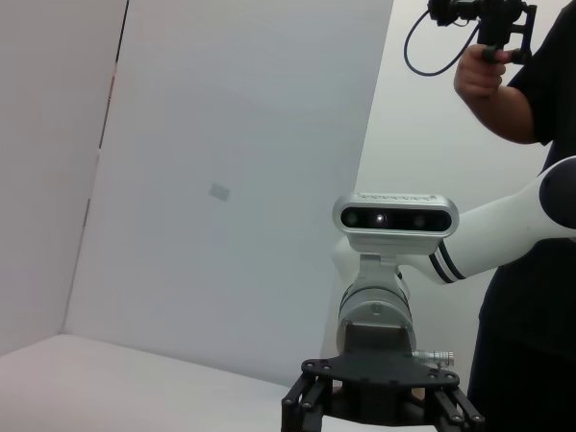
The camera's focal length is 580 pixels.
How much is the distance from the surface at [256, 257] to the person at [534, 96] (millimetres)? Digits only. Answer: 497
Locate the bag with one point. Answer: no bag visible
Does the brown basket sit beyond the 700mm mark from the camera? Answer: can't see any brown basket
